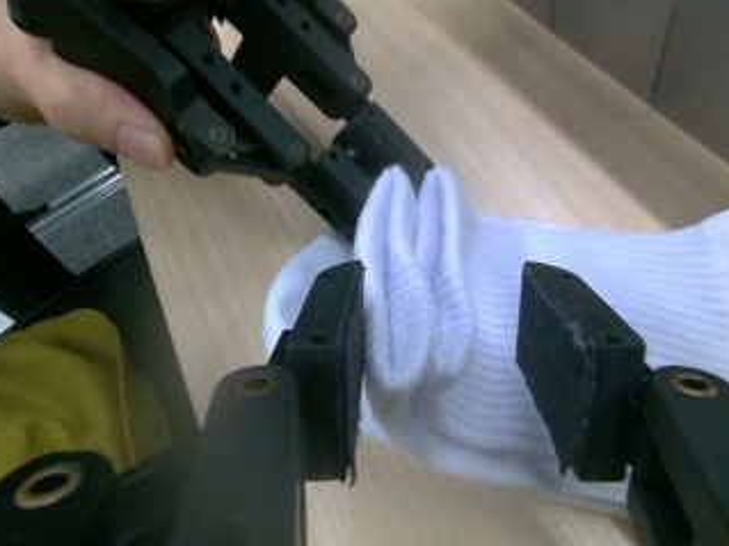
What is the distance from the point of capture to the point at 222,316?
196mm

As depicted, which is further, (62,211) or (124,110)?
(62,211)

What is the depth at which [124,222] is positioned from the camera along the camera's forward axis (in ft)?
3.927

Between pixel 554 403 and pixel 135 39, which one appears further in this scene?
pixel 135 39

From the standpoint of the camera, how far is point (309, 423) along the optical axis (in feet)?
0.234

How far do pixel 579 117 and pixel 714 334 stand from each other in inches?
4.30

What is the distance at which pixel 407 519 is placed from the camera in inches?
5.67

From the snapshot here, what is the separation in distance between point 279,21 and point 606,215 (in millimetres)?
126

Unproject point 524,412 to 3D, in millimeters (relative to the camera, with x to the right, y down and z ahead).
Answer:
(36, 31, 109)

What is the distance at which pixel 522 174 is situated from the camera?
0.185m

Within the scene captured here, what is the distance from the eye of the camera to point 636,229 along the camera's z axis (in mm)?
162

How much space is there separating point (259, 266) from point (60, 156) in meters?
1.444

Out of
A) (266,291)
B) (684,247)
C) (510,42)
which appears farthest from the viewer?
(510,42)

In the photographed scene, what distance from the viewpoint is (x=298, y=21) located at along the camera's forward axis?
15.7 centimetres

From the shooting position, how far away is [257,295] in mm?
195

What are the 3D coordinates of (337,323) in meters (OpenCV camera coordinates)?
(-0.004, 0.008, 0.077)

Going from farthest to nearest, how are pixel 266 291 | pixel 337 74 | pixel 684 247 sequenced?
pixel 266 291 > pixel 337 74 > pixel 684 247

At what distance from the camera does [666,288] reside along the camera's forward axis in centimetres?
12.1

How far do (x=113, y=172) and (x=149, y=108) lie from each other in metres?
1.298

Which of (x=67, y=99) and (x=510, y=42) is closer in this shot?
(x=67, y=99)

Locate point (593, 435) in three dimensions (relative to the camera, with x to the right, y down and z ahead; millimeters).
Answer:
(33, 23, 69)

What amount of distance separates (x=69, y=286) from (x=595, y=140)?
422mm

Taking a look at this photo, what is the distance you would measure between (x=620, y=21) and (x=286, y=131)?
124 millimetres
